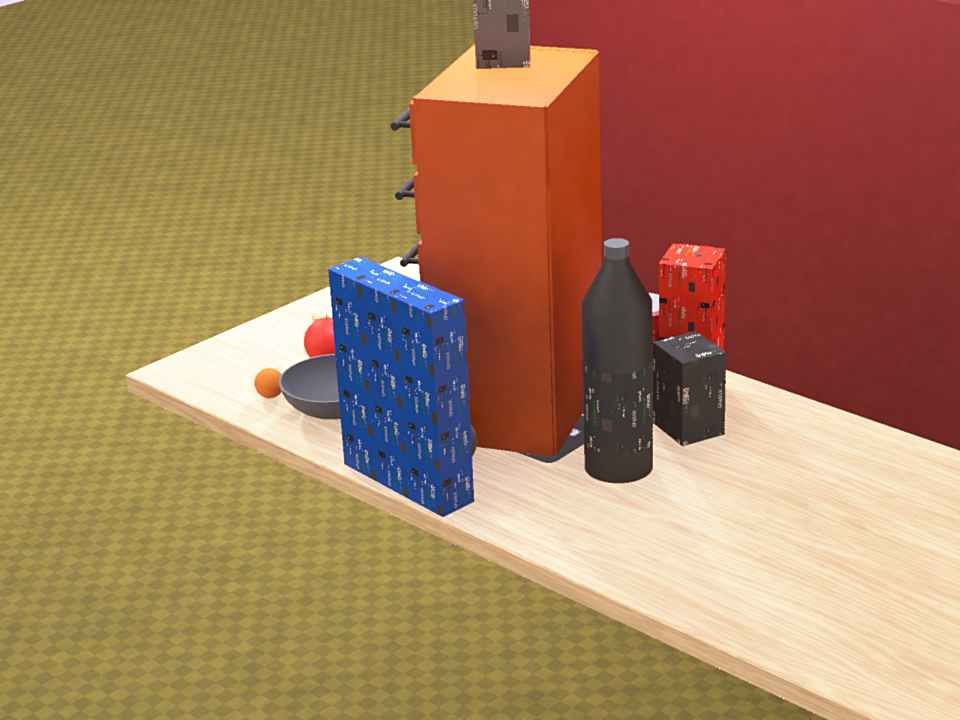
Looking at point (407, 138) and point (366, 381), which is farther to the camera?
point (407, 138)

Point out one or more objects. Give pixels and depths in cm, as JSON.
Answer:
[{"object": "box", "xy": [403, 384], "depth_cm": 231.2}]

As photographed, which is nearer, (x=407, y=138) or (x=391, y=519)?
(x=391, y=519)

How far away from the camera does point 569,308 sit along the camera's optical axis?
2.45 meters

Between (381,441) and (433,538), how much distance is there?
1216 mm

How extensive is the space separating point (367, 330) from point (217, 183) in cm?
311.3

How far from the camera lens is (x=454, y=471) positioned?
233.2 centimetres

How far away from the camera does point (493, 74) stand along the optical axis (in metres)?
2.38

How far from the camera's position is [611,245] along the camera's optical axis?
2.30m

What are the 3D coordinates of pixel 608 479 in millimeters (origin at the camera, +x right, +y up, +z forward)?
(163, -151, 2402)

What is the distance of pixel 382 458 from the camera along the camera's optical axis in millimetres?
2402

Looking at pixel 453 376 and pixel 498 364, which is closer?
pixel 453 376

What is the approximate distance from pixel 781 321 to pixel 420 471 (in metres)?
0.89

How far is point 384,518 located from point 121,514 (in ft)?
1.71

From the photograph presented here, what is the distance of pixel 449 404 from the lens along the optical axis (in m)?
2.29

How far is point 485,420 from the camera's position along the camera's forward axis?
247.9 cm

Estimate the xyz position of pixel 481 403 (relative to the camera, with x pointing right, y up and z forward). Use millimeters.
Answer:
(2, -57, 2470)

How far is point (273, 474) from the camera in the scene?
150.79 inches
